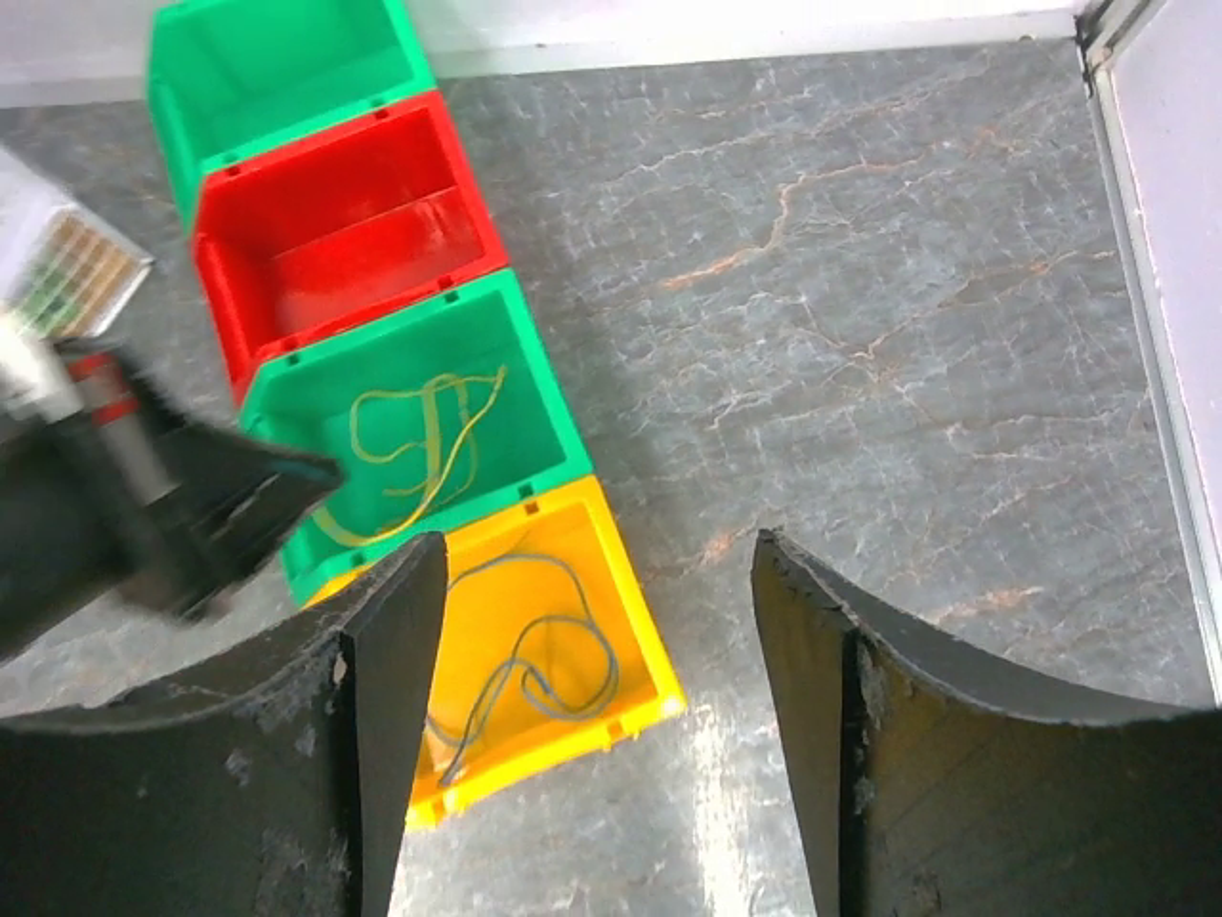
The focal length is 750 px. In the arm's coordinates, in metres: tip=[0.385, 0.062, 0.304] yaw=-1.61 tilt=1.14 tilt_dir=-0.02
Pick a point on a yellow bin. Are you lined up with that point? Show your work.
Yellow bin: pixel (545, 562)
Going straight down, the gripper lands at: (625, 611)
Offset right in the picture ≈ -0.048 m
Offset up in the picture ≈ 0.032 m
Picture right, in the arm's axes = (cos(yaw), sin(yaw)) = (cos(-1.61), sin(-1.61)) = (-0.039, -0.999)
Picture up, in the arm's axes = (-sin(yaw), cos(yaw)) = (0.999, -0.039)
Move = offset right × picture right + offset up × picture up = -0.048 × (-0.039, -0.999) + 0.032 × (0.999, -0.039) = (0.034, 0.047) m
New position = tip + move = (0.385, 0.062) + (0.034, 0.047) = (0.419, 0.109) m
Distance to move = √(0.034² + 0.047²) = 0.058 m
Lined up (within 0.02 m)? 0.058 ≥ 0.02, so no
